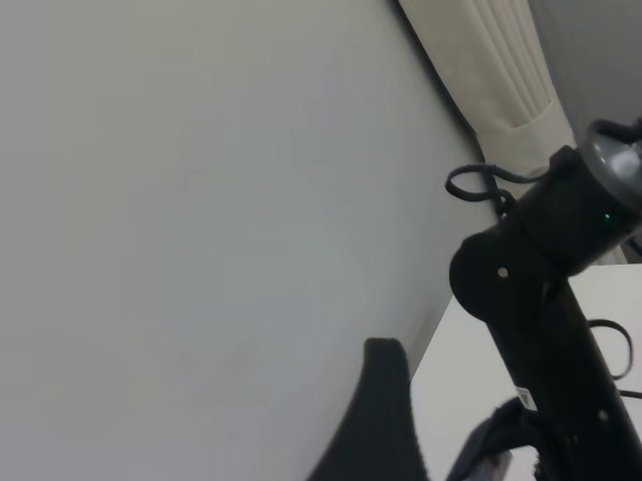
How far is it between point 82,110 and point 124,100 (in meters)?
0.048

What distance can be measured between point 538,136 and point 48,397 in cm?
94.3

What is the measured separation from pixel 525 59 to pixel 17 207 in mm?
900

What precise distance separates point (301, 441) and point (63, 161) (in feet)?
1.518

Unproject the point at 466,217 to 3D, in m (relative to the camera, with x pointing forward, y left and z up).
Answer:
(1.189, -0.269, 0.058)

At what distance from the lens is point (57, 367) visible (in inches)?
21.83

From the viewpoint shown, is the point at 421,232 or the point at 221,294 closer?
the point at 221,294

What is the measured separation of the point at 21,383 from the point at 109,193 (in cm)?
18.8

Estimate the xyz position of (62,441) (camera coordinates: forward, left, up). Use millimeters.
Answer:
(560, 239, -175)

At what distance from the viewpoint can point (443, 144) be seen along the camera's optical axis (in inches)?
44.41

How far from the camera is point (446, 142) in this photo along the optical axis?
44.68 inches

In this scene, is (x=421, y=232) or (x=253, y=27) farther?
(x=421, y=232)

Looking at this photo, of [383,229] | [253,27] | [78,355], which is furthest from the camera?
[383,229]

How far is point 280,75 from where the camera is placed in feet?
2.585

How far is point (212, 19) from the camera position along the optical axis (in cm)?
69.9

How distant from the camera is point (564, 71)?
1354mm

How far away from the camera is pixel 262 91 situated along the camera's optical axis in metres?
0.761

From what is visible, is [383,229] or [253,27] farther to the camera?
[383,229]

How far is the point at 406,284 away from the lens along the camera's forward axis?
1.015m

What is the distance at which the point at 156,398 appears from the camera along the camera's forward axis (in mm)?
637

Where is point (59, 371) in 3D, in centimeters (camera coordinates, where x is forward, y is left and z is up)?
(55.6, 24.0, -11.1)

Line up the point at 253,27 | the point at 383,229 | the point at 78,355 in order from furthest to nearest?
1. the point at 383,229
2. the point at 253,27
3. the point at 78,355

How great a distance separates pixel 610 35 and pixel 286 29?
79.8 centimetres
